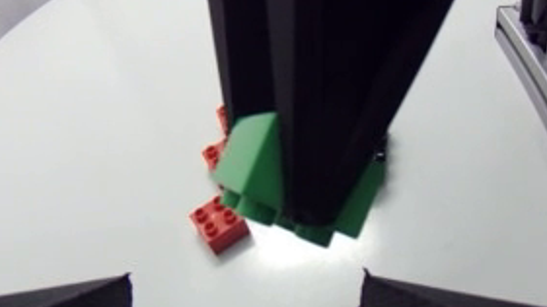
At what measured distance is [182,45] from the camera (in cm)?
52.3

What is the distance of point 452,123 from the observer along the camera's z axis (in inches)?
13.77

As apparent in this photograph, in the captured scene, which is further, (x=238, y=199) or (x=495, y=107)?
(x=495, y=107)

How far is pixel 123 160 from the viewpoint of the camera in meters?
0.41

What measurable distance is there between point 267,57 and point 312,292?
19.6 centimetres

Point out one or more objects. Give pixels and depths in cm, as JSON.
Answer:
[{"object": "green brick", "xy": [255, 166], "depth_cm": 9.1}]

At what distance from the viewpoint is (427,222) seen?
0.967ft

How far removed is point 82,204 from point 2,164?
0.17 m

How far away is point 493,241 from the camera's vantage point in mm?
272

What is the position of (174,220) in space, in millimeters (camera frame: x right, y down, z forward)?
(-79, 53, 343)

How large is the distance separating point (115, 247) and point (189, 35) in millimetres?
300

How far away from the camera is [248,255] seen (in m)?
0.31

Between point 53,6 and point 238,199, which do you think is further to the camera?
point 53,6

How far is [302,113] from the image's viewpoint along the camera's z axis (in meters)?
0.09

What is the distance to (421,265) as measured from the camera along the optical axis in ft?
0.90

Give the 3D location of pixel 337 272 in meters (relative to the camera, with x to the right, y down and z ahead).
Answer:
(0.043, 0.079, 0.285)

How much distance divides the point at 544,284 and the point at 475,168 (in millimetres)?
106

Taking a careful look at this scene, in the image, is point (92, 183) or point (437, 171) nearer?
point (437, 171)
